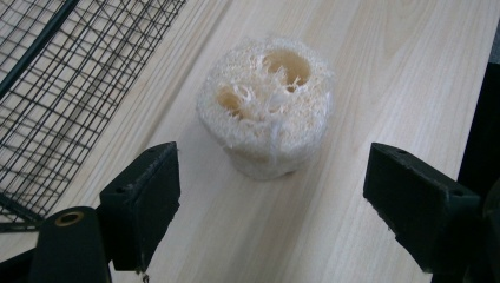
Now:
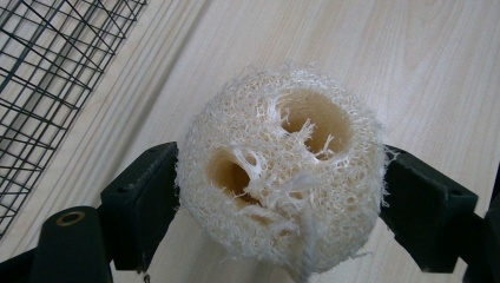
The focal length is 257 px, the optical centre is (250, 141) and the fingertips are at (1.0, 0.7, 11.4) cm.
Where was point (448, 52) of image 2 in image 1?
[423, 40]
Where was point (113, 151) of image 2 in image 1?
[150, 121]
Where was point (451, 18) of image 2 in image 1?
[425, 13]
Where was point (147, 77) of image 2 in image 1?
[177, 66]
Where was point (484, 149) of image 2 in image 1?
[454, 125]
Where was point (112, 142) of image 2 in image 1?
[150, 114]
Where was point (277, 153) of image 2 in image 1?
[260, 87]
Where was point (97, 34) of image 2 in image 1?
[141, 37]
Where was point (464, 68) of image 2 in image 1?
[437, 53]
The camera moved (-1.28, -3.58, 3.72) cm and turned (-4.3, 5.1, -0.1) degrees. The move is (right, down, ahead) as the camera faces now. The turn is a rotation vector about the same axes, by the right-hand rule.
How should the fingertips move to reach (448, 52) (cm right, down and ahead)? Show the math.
In image 1: (423, 40)
Lens distortion: small
With the camera's turn undone = (423, 40) rotated by (4.3, -5.1, 0.1) degrees = (397, 24)
Disparity in x = 397 - 448 = -51 px
Pixels from centre = 397 - 250 = 147 px
Depth = (focal length * move right - pixels from centre * move ahead) / disparity = (257 * (-1.28) - 147 * 3.72) / (-51) = (-328.96 - 546.84) / (-51) = -875.8 / (-51) = 17.2 cm
Right of the camera: about 13.5 cm
Down from the camera: about -6.1 cm
Offset = (right, down, depth) - fingertips = (13.5, -6.1, 17.2) - (1.0, 0.7, 11.4) = (12.5, -6.8, 5.8) cm
Would the fingertips close on that exact spot? no
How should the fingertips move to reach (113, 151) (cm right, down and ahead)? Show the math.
In image 1: (150, 121)
Lens distortion: small
With the camera's turn undone = (150, 121) rotated by (4.3, -5.1, 0.1) degrees = (122, 100)
Disparity in y = 100 - 151 = -51 px
Pixels from centre = 100 - 141 = -41 px
Depth = (focal length * move down - pixels from centre * move ahead) / disparity = (257 * (-3.58) - (-41) * 3.72) / (-51) = (-920.06 - (-152.52)) / (-51) = -767.54 / (-51) = 15.0 cm
Right of the camera = (x - centre x) * depth / focal length = (113 - 250) * 15.0 / 257 = -8.0 cm
Down from the camera = (y - centre y) * depth / focal length = (151 - 141) * 15.0 / 257 = 0.6 cm
Offset = (right, down, depth) - fingertips = (-8.0, 0.6, 15.0) - (1.0, 0.7, 11.4) = (-9.0, -0.1, 3.6) cm
Would the fingertips close on that exact spot? no
